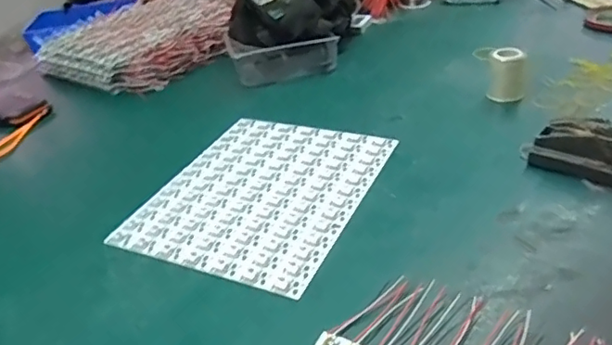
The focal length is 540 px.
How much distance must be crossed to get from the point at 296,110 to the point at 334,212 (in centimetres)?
29.2

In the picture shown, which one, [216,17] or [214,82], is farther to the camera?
[216,17]

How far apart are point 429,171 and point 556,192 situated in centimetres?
14.0

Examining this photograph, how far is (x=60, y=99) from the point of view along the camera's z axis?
0.957 meters

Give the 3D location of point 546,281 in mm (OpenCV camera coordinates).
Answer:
(215, 97, 482)

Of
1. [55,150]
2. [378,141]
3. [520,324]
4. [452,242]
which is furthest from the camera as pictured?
[55,150]

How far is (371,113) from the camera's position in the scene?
31.25 inches

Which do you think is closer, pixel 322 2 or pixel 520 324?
pixel 520 324

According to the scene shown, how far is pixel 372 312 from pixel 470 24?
0.800 meters

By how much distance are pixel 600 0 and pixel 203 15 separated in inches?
30.40

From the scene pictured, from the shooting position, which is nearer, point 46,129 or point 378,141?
point 378,141

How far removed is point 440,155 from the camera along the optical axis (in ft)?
2.177

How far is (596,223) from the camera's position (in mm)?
534

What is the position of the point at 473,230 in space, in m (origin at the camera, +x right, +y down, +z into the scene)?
(0.169, 0.058, 0.544)

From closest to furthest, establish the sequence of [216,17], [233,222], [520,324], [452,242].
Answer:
[520,324]
[452,242]
[233,222]
[216,17]

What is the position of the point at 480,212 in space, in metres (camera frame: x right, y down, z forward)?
(0.182, 0.042, 0.562)

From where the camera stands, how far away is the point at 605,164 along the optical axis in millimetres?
580

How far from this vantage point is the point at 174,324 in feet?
1.599

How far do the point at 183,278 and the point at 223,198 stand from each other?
0.134m

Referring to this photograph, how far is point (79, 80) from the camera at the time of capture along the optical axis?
1007mm

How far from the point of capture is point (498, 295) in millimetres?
475

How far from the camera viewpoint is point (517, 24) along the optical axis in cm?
107.5

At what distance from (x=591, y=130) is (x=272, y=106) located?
0.460m
